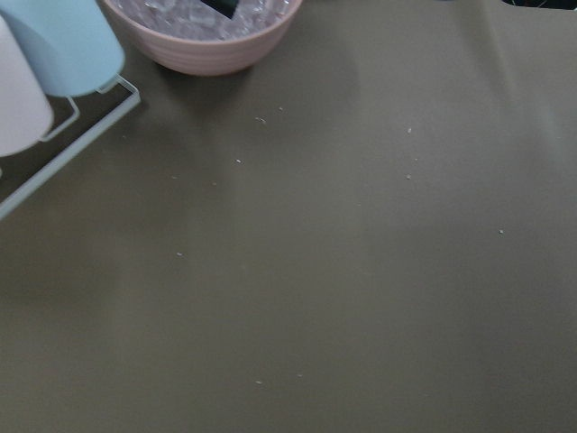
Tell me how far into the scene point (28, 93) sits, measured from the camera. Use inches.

11.5 in

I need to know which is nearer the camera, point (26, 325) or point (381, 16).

point (26, 325)

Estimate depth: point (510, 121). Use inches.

19.7 in

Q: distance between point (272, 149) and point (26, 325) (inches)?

10.6 in

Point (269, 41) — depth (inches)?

15.4 in

